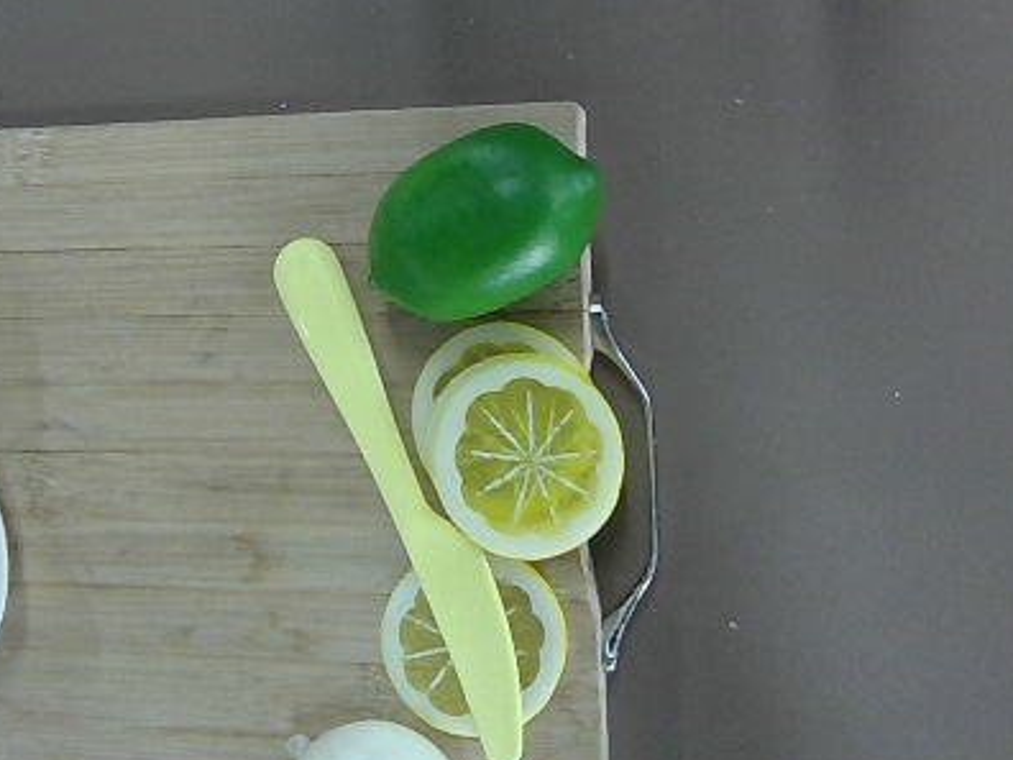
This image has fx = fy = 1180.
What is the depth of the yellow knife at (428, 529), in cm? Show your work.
Real size ≈ 16.6 cm
Edges: (299, 241), (521, 736)
Size in pixels = √((521 − 299)² + (736 − 241)²) = 543 px
Distance = focal length × real size ÷ size in pixels = 1180 × 16.6 ÷ 543 = 36.1 cm
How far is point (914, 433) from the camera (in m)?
0.360
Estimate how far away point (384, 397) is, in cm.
36.7
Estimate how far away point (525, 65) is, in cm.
38.2
